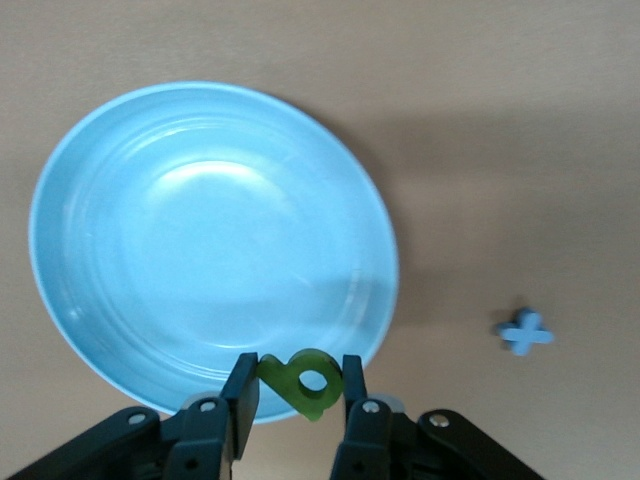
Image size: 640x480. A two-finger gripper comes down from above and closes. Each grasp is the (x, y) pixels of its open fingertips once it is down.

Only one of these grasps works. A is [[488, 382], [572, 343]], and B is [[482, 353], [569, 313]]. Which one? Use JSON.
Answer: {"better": "B", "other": "misses"}

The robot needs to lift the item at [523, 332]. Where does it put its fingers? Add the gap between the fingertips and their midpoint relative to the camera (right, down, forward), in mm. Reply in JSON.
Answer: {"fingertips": [[490, 350], [557, 310]], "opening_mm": 46, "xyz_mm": [124, 54, 238]}

